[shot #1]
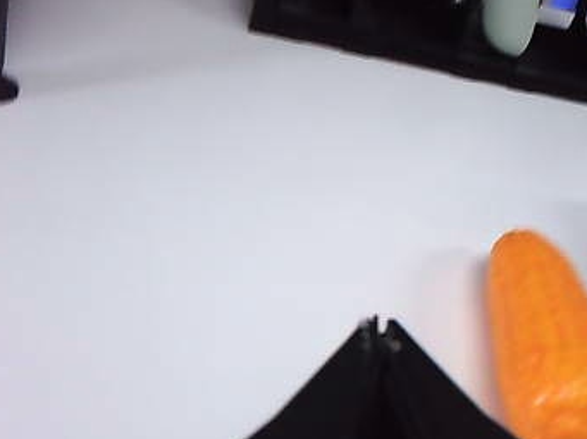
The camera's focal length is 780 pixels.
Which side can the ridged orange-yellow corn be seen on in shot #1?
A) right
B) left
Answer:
A)
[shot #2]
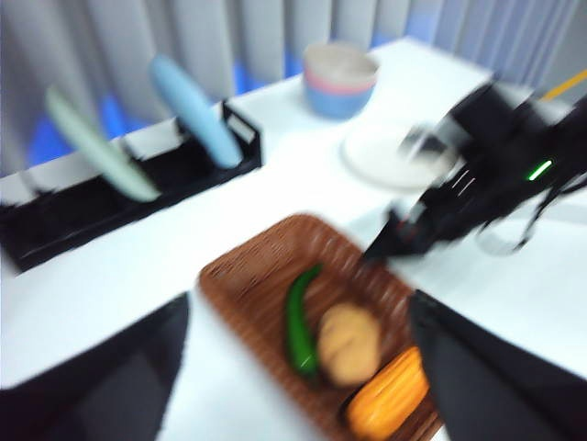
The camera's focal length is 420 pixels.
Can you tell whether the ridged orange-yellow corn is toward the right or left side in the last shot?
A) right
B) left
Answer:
A)
